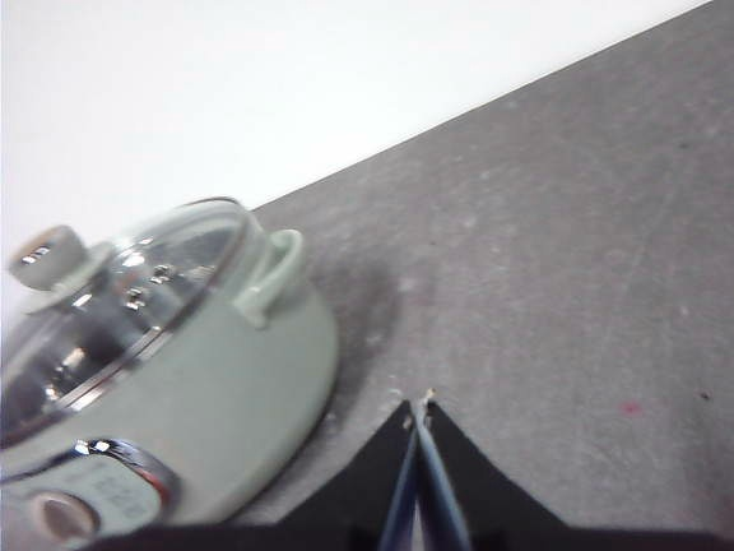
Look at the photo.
the pot located at column 193, row 384 horizontal side vs hand:
left
the pot located at column 193, row 384 forward distance from tips along the approach axis:
6.7 inches
